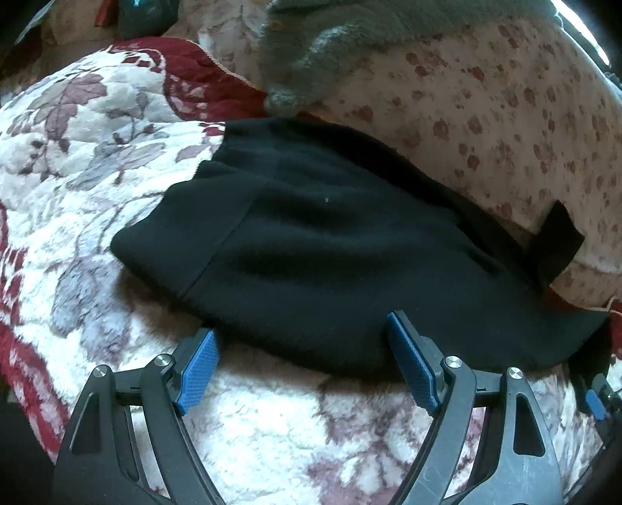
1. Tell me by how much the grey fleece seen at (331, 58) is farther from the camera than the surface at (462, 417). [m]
0.210
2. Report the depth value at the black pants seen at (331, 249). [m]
0.136
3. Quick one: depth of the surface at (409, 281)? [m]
0.149
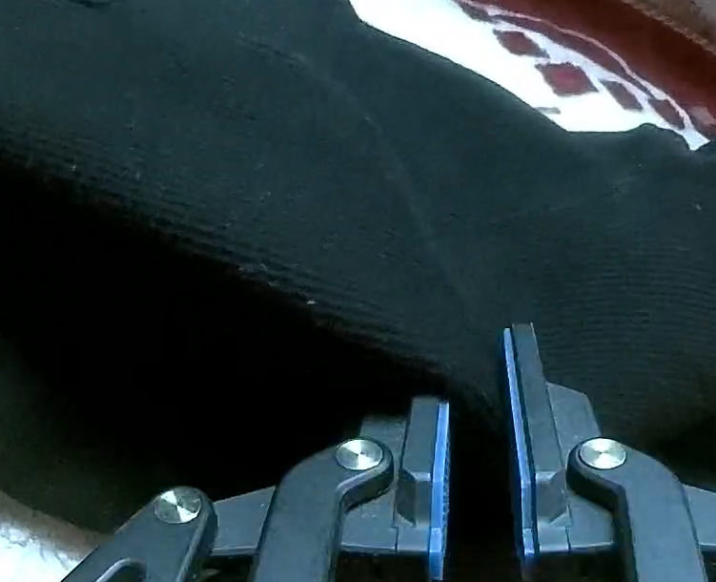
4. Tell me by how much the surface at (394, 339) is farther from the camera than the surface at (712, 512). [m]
0.034
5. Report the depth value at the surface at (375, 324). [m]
0.103
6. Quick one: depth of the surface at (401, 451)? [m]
0.088
